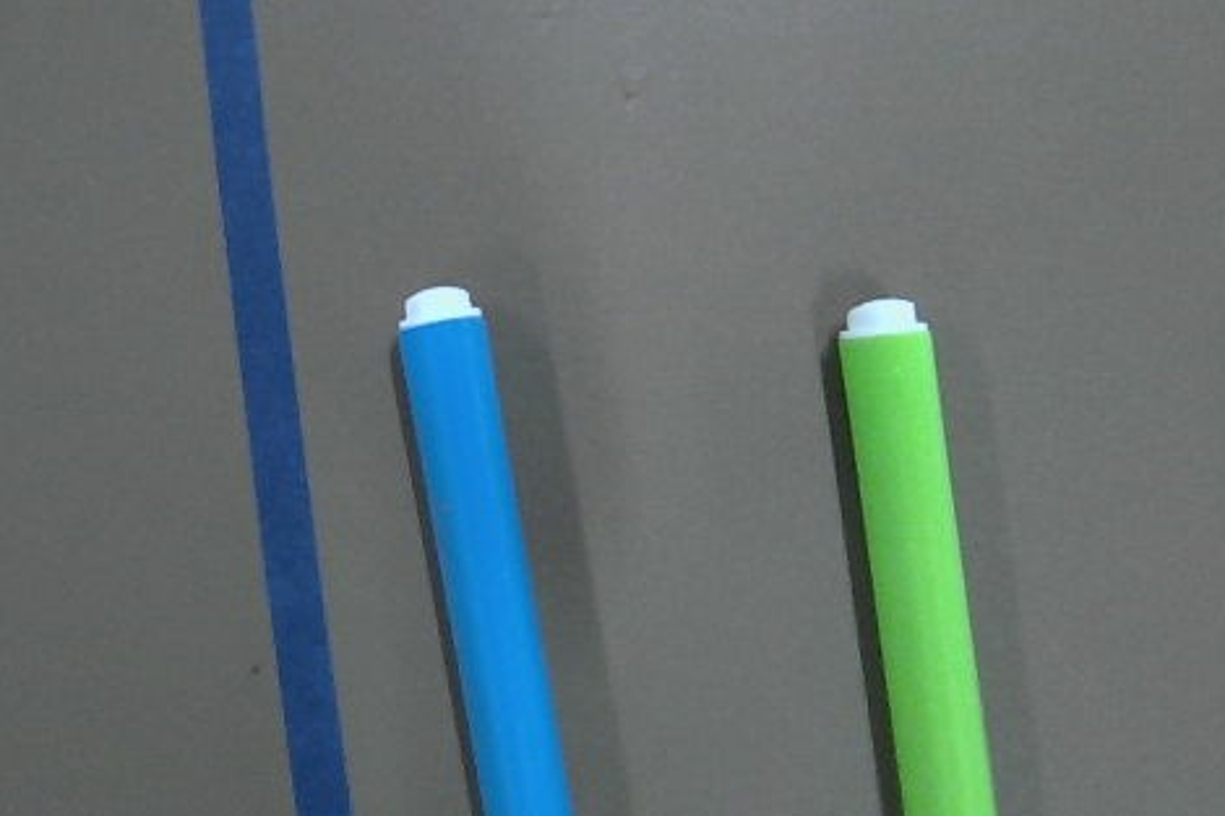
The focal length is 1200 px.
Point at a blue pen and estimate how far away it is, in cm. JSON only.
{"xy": [446, 368], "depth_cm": 20.9}
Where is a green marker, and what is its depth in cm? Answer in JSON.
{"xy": [887, 350], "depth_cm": 20.7}
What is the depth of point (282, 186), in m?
0.225
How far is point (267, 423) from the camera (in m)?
0.222
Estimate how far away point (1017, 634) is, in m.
0.218
